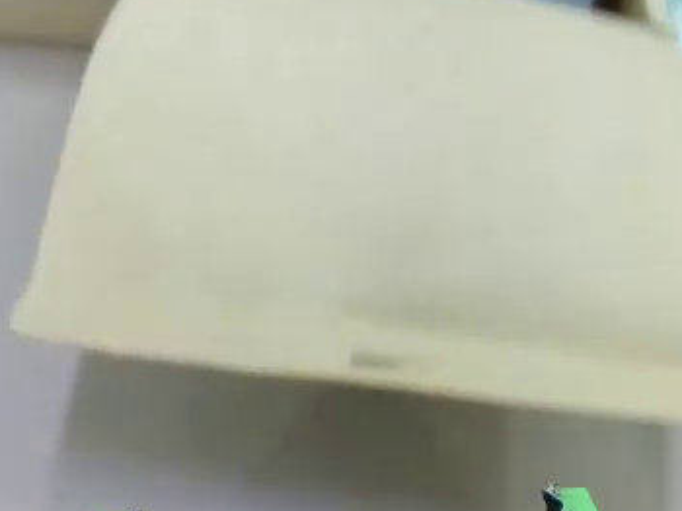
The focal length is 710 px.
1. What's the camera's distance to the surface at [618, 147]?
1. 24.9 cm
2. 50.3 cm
1
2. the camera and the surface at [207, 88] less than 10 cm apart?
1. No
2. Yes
1
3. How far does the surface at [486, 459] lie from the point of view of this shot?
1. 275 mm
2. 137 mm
1
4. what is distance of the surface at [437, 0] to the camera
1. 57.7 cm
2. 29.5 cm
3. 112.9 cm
2
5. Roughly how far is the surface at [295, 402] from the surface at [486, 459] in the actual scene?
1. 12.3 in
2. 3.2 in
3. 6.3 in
2
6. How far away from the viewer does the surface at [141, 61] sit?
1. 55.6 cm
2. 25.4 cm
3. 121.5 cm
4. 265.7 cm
2
